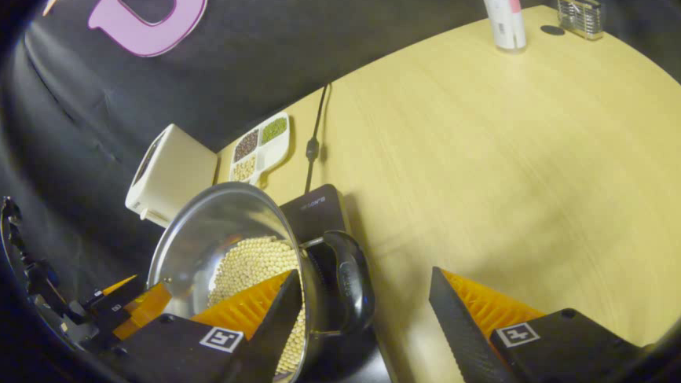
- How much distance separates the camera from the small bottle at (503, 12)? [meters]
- Looks like 0.237 m.
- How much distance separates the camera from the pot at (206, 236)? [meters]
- Looks like 0.305 m.
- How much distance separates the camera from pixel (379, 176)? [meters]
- Looks like 0.356 m.
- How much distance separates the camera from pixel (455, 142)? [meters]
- Looks like 0.315 m.
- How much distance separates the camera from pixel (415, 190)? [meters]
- Looks like 0.316 m.
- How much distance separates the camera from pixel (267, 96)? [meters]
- Looks like 0.541 m.
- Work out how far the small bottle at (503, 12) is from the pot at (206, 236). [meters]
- My estimate is 0.600 m.
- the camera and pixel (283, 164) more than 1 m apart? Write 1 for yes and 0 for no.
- 0
